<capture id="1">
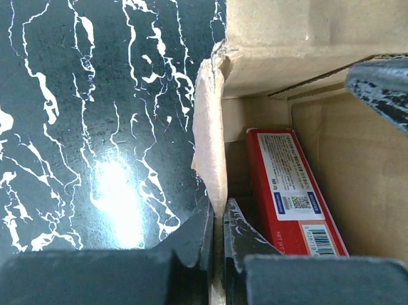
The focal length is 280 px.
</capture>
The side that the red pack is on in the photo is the right.
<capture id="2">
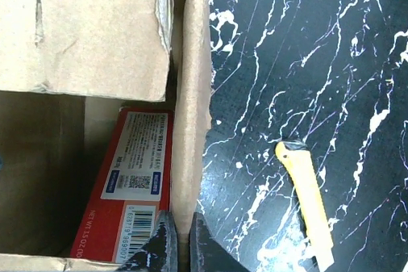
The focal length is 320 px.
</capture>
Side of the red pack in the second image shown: left.
